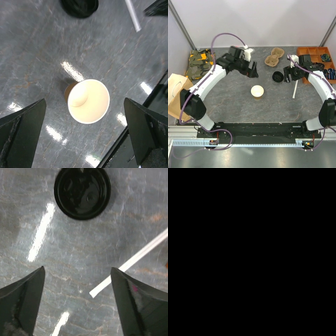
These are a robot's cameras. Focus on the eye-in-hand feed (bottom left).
Forward gap along the approach axis between gripper tips and the lid near (82,191)?
Answer:
In the gripper's forward direction, the gap from the tips to the lid near (82,191) measures 0.147 m.
For alignment with the lid near (82,191), what lateral step should the arm take?
Answer:
To be in line with the lid near (82,191), the fingertips should slide 0.008 m to the right.
